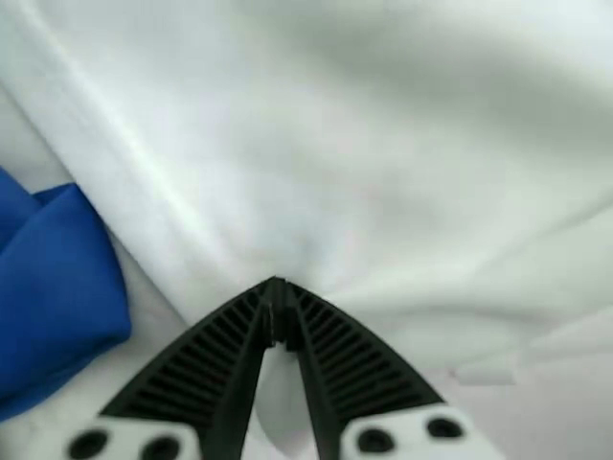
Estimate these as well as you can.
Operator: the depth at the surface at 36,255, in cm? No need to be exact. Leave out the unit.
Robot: 10
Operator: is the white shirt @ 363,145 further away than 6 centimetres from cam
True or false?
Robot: True.
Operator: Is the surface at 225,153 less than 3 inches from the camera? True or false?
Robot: False.
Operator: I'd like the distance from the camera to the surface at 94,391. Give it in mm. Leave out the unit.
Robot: 137
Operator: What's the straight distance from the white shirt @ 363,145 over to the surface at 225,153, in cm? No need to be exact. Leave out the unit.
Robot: 4
